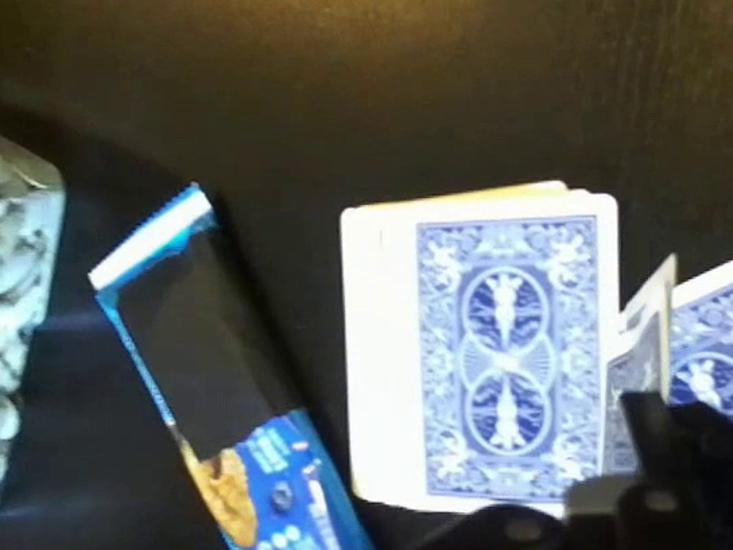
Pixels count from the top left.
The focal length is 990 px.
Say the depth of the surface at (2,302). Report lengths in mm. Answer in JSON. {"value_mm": 346}
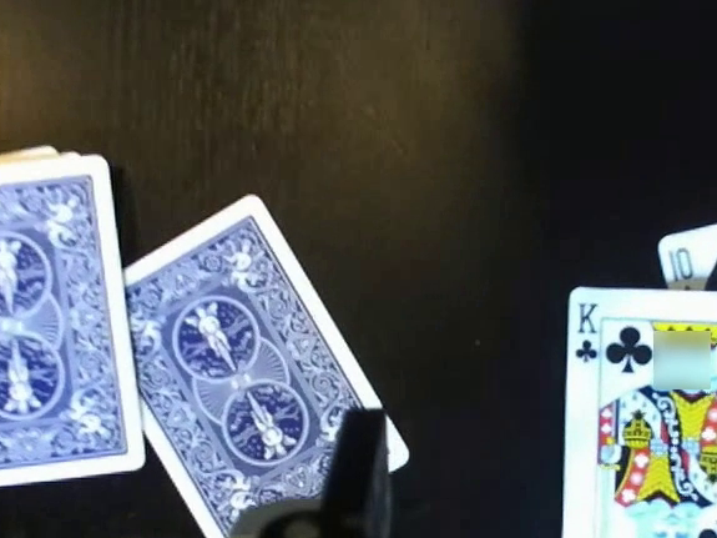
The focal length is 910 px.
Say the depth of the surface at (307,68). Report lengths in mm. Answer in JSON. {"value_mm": 276}
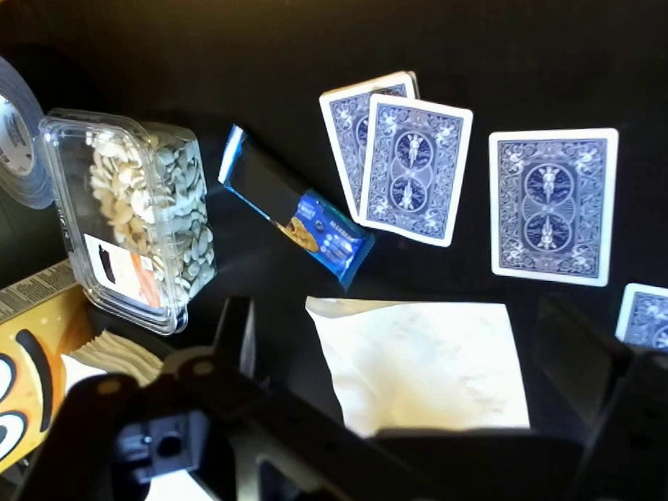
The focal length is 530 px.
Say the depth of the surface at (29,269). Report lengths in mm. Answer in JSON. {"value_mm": 690}
